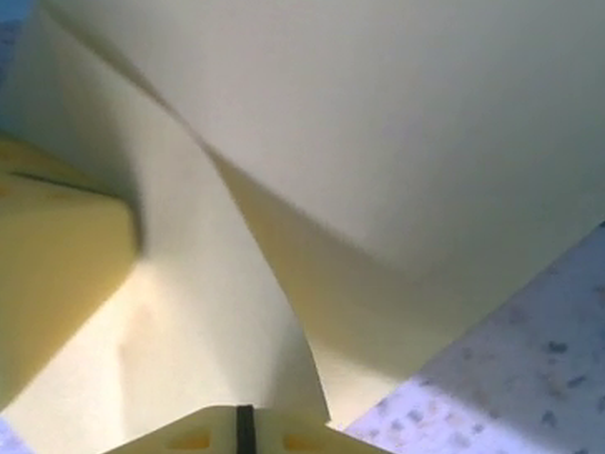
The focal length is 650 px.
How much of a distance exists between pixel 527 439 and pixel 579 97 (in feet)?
0.17

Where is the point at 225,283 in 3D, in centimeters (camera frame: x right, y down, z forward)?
(-1.4, 1.0, 11.7)

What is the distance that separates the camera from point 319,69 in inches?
3.74

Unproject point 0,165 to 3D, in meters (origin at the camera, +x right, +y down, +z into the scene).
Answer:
(-0.054, -0.011, 0.112)

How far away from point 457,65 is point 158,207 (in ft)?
0.20

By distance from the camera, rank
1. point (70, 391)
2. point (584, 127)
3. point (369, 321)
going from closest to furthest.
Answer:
point (584, 127) → point (369, 321) → point (70, 391)

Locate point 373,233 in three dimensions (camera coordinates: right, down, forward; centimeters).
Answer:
(1.0, 0.1, 10.0)

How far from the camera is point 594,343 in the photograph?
91mm

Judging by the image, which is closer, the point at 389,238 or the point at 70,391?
the point at 389,238

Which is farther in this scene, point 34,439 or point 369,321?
point 34,439

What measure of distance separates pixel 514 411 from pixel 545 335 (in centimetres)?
1.4

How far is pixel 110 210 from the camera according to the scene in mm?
112

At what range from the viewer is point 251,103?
0.336 ft

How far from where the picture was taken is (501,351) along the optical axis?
97 mm

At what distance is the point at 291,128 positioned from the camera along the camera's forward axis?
101 mm

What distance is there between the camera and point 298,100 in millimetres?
98

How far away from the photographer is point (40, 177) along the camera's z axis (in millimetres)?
114

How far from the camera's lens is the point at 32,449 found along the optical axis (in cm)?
16.8

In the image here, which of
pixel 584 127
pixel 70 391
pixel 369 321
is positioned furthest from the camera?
pixel 70 391

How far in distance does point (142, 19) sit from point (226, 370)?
0.217 ft

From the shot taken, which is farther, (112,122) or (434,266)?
(112,122)
